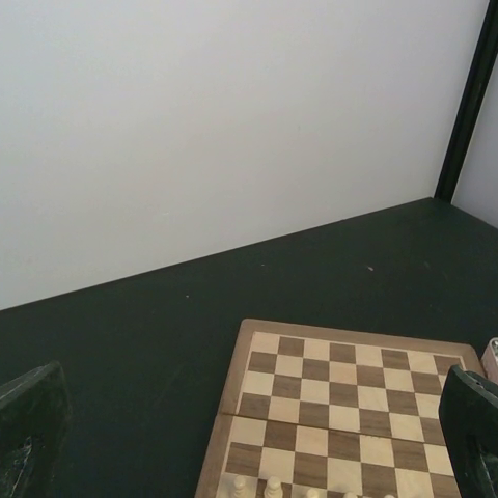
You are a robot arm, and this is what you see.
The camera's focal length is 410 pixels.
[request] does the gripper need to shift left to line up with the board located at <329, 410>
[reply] no
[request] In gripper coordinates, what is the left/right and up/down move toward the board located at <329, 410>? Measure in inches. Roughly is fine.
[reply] right 3, down 10
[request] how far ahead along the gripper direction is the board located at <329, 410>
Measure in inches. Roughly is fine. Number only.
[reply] 9
